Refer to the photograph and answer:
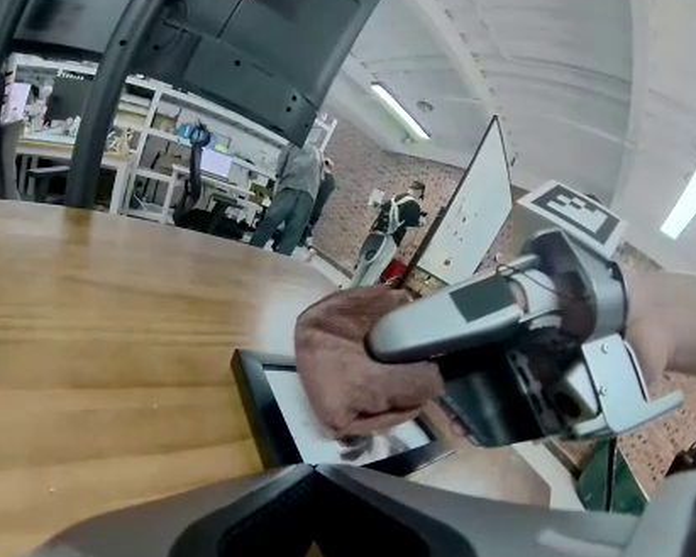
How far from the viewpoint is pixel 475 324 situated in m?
0.118

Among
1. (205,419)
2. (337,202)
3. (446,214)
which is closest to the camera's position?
(205,419)

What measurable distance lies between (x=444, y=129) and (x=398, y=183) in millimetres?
1049

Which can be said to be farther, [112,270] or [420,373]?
[112,270]

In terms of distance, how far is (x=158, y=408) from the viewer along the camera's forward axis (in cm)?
9.6

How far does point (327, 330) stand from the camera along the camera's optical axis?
0.136 m

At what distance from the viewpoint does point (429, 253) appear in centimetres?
131.1

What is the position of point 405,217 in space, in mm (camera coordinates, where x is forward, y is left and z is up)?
(3231, -709, 756)

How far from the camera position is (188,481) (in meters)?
0.072

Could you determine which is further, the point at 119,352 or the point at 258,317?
the point at 258,317

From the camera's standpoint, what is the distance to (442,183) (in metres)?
3.666

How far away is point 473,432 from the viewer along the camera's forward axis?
0.138 m

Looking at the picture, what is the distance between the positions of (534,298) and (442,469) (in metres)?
0.137

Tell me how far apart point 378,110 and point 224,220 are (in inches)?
119.13

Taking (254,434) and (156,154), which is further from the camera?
(156,154)

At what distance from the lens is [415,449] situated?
15.6 cm

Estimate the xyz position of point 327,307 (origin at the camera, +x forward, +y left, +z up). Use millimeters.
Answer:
(141, 11, -16)

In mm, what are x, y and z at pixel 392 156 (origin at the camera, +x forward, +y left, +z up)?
(4266, -754, 2031)

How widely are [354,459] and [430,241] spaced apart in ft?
4.107

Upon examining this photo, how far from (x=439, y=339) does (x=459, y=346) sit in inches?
0.45

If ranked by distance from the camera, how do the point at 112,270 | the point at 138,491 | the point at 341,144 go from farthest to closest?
the point at 341,144
the point at 112,270
the point at 138,491

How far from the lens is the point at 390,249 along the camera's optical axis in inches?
134.31

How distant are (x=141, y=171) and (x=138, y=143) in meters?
0.319
